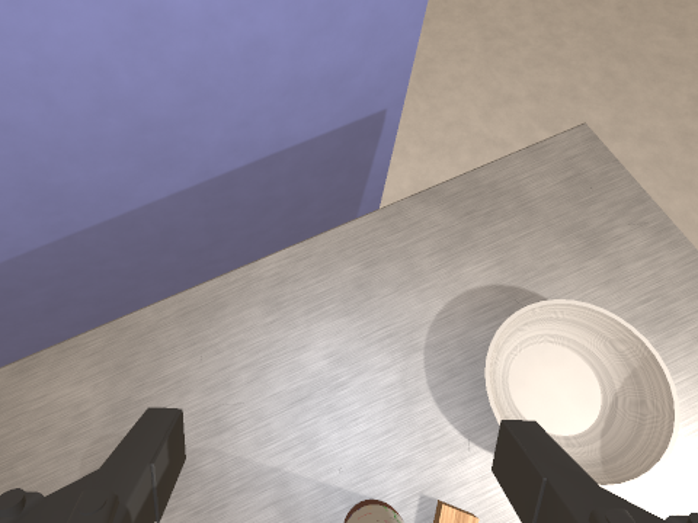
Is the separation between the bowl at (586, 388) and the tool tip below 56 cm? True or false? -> true
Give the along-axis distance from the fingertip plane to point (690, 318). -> about 18.8 cm
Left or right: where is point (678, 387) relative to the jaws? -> right
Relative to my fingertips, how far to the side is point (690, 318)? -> 28.4 cm right
